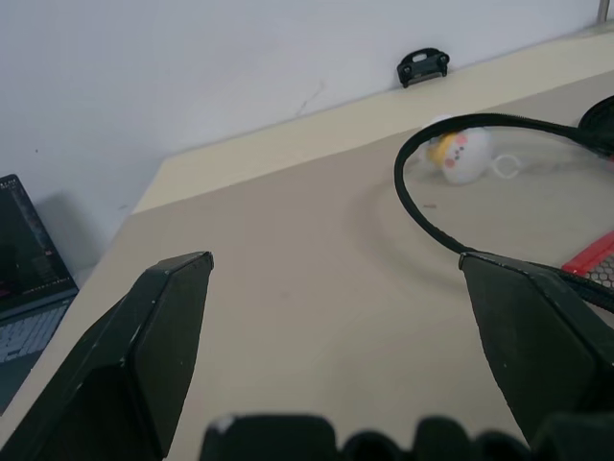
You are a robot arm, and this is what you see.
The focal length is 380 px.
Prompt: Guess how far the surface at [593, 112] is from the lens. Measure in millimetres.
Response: 347 millimetres

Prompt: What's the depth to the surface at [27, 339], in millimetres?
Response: 562 millimetres

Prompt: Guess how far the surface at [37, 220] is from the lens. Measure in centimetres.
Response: 65.6 centimetres

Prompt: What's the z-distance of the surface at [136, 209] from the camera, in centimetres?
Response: 57.7 centimetres

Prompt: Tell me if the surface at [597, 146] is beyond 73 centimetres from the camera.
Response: no

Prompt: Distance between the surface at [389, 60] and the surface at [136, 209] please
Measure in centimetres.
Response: 47.6 centimetres

